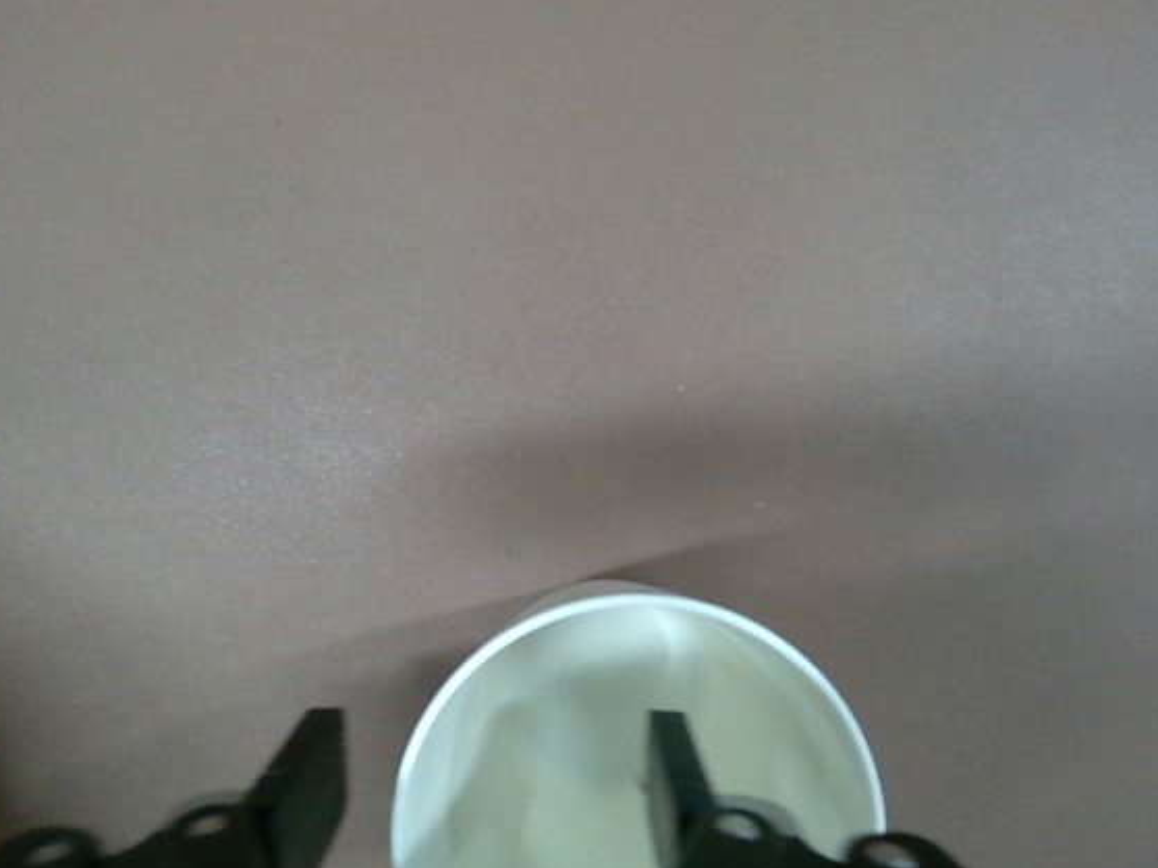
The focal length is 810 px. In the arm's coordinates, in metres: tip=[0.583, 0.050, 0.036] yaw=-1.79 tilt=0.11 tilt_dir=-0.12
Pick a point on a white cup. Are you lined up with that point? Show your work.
White cup: at (521, 842)
Where the gripper would land: (505, 724)
Offset right in the picture: about 0.004 m
Offset up in the picture: about -0.024 m
Picture right, in the arm's axes = (cos(yaw), sin(yaw)) = (cos(-1.79), sin(-1.79)) = (-0.217, -0.976)
Picture up, in the arm's axes = (-sin(yaw), cos(yaw)) = (0.976, -0.217)
Move = offset right * picture right + offset up * picture up = 0.004 * (-0.217, -0.976) + (-0.024) * (0.976, -0.217) = (-0.024, 0.001) m
Target = tip + move = (0.583, 0.050) + (-0.024, 0.001) = (0.559, 0.051) m
Length of the move = sqrt((-0.024)^2 + 0.001^2) = 0.024 m
Lined up (within 0.02 m)? 0.024 >= 0.02, so no
